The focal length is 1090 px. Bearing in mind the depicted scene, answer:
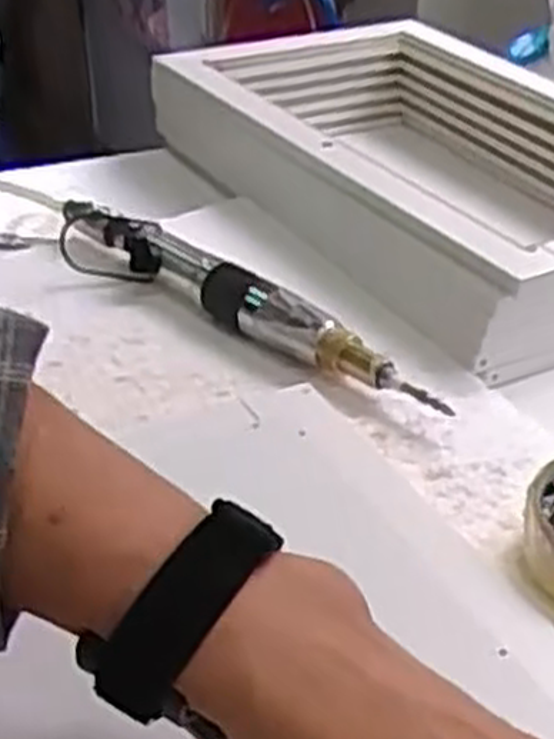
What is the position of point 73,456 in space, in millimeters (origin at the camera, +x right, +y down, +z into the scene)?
(-57, 25, 312)

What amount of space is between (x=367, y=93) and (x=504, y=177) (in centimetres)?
15.3

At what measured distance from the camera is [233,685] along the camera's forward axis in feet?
0.911

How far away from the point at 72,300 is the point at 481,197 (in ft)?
1.270

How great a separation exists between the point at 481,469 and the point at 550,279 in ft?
0.447

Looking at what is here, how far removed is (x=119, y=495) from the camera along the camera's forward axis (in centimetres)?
30.6

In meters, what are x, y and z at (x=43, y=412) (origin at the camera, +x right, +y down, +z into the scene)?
(-0.067, 0.013, 0.320)

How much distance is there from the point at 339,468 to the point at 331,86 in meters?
0.522

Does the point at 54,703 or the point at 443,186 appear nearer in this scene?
the point at 54,703

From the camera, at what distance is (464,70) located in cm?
96.6

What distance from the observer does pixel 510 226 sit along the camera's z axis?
2.977ft

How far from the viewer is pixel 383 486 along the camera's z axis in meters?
0.540

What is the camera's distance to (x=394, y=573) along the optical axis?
18.86 inches

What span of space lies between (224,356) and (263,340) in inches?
0.96

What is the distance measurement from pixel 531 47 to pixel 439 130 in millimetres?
112

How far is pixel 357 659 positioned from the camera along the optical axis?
0.288 metres

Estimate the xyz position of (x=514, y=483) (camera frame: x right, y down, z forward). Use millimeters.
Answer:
(120, 57, 542)

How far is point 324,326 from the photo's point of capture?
609mm

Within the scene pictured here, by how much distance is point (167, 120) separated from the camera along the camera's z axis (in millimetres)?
953
